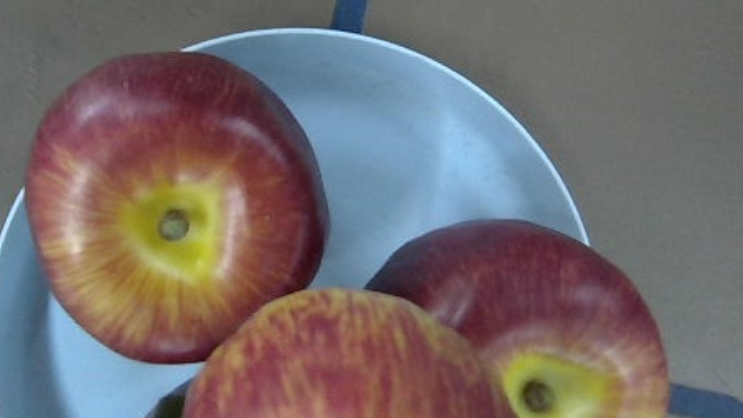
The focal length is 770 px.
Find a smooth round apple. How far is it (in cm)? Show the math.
Location: (179, 213)
Endpoints: (49, 283), (290, 113)
Apparent size = √((290 - 49)² + (283 - 113)²) = 295 px
Physical size ≈ 6.9 cm
Distance = focal length × physical size / apparent size = 770 × 6.9 / 295 = 18.0 cm
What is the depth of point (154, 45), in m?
0.24
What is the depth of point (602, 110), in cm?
24.8
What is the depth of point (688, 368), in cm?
25.3
